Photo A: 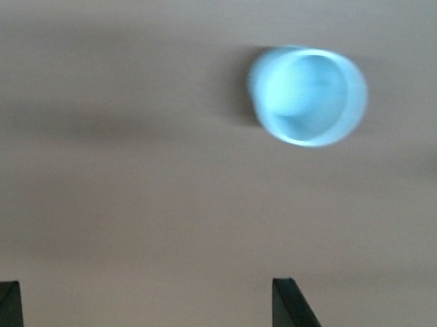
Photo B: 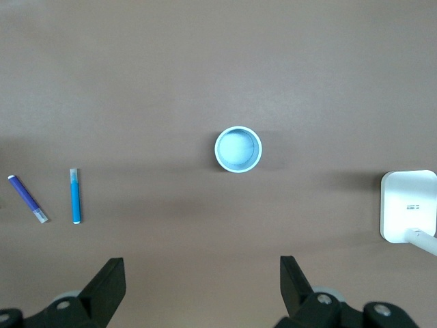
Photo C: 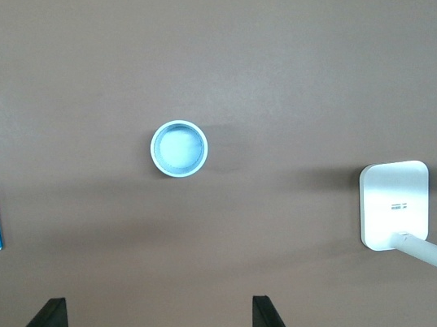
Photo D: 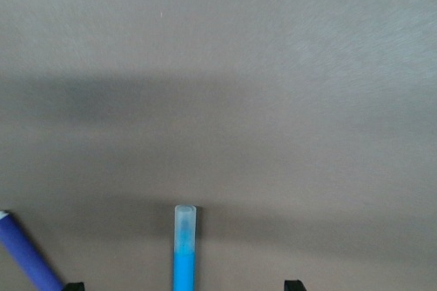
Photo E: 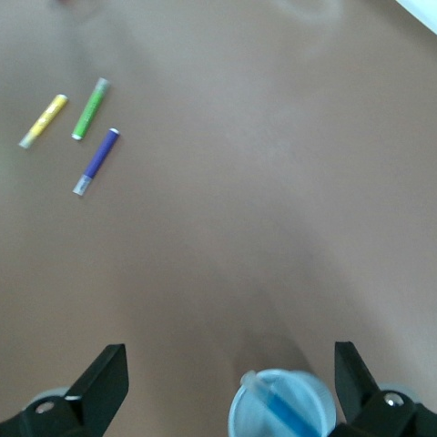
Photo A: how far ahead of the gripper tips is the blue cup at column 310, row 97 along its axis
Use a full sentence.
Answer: The axial distance from the jaws to the blue cup at column 310, row 97 is 0.312 m.
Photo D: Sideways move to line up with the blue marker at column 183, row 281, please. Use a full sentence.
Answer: Compared with the fingertips, the blue marker at column 183, row 281 sits off to the side by 0.007 m left.
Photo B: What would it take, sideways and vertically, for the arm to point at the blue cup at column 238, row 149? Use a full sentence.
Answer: Lining the jaws up with the blue cup at column 238, row 149 requires a translation of 0.056 m right and 0.045 m up.
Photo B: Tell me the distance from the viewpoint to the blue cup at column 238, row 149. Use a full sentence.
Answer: The estimated depth of the blue cup at column 238, row 149 from the camera is 0.591 m.
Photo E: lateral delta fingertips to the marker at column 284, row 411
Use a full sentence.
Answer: Lining my fingers up with the marker at column 284, row 411 takes a sideways move of 0.041 m right.
